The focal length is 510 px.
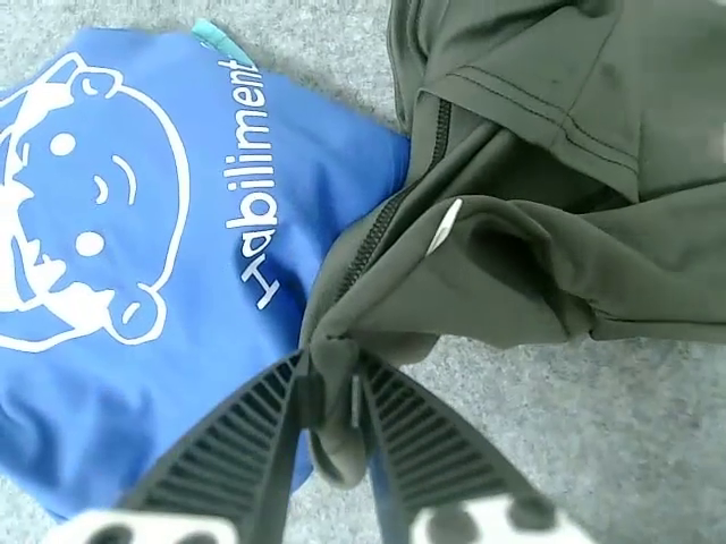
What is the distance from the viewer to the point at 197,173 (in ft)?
0.66

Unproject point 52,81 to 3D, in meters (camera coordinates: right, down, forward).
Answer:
(-0.136, -0.085, 0.226)

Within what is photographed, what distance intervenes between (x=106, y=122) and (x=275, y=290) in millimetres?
98

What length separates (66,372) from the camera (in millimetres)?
224

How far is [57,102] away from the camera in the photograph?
8.65 inches

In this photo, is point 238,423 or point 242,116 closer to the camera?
point 238,423

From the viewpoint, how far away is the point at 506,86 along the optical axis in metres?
0.18

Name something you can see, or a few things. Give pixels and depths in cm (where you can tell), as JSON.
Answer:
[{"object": "olive shirt", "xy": [545, 204]}, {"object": "blue shirt", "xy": [137, 227], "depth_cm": 20.6}]

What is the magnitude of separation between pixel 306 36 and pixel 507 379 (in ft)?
0.67

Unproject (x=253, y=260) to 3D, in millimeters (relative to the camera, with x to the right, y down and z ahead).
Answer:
(-43, -5, 207)

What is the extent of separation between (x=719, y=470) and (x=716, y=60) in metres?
0.18

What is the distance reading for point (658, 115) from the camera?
21.1cm

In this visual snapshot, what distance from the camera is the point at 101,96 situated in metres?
0.21

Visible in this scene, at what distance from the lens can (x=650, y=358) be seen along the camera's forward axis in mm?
235

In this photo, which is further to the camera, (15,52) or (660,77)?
(15,52)

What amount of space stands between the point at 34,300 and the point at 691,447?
0.29 m

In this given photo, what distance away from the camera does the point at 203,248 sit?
199mm
